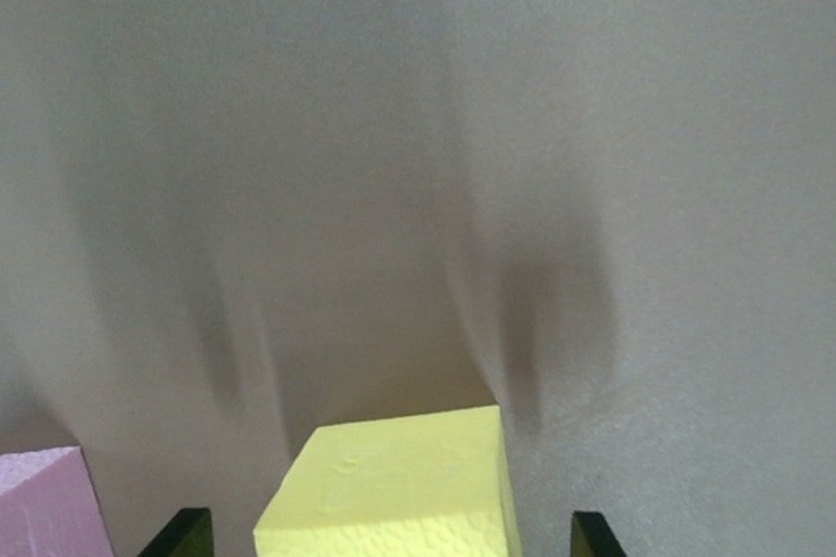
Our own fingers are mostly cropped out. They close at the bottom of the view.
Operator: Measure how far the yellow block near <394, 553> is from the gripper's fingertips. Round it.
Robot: The yellow block near <394, 553> is 3 centimeters away.
